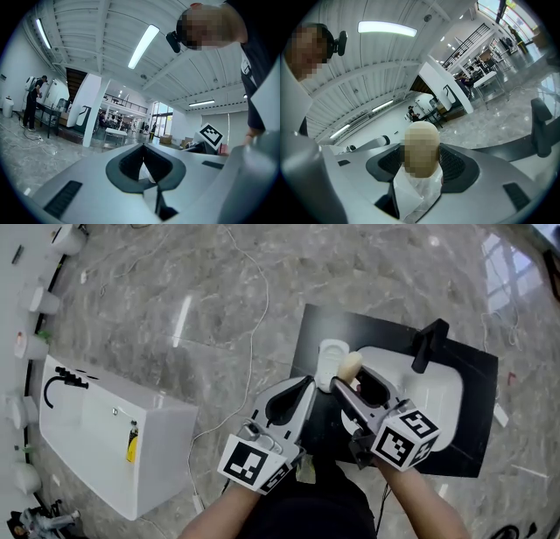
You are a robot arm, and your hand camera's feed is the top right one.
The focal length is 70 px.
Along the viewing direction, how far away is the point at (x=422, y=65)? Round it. The camera is 2.4 m from the point at (x=422, y=65).
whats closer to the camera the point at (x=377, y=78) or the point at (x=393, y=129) The point at (x=377, y=78) is nearer.
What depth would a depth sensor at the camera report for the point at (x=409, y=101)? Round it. I'd estimate 5.1 m.
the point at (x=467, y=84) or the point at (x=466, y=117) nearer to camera The point at (x=466, y=117), by the look of it.
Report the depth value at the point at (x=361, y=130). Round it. Around 3.0 m.
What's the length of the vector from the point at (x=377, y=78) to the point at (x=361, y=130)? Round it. ~3.2 m
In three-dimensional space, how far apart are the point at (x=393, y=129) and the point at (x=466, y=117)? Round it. approx 4.0 m
